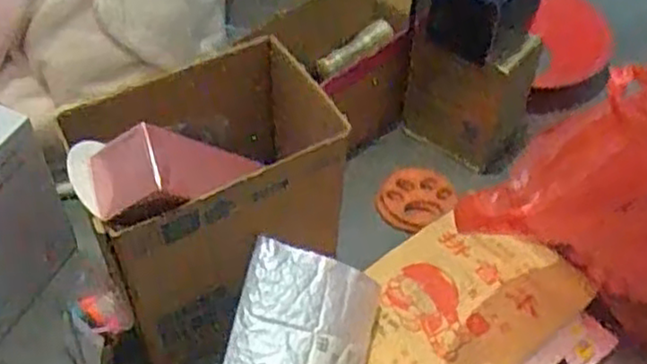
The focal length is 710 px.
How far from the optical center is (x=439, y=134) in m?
0.694

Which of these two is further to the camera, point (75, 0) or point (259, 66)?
point (75, 0)

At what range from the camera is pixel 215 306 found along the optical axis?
1.691ft

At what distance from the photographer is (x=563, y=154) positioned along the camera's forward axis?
40.0 centimetres

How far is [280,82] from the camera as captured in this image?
1.685 ft

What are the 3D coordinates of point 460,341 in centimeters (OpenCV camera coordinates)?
(10.2, 11.9, 54.7)

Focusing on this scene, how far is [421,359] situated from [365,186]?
0.211 m

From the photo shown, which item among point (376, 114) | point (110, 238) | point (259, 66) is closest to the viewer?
point (110, 238)

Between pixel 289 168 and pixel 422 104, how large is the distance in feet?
0.838

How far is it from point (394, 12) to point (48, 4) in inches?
14.68

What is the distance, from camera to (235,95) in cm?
51.3

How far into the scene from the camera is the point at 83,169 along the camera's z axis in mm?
404

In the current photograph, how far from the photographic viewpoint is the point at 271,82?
0.509 metres

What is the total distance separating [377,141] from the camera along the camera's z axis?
690 millimetres

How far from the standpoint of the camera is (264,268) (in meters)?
0.478

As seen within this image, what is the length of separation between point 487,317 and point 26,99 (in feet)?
1.381

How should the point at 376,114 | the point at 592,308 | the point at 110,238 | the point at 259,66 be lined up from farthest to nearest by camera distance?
the point at 376,114 → the point at 592,308 → the point at 259,66 → the point at 110,238

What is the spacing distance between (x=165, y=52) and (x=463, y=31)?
0.891ft

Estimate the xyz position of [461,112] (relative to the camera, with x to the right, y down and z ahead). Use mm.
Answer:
(130, -67, 685)

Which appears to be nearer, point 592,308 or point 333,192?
point 333,192

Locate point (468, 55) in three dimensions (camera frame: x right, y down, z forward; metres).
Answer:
(0.131, -0.116, 0.655)

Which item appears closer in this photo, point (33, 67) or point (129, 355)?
point (129, 355)

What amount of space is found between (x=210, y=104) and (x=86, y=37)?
149mm
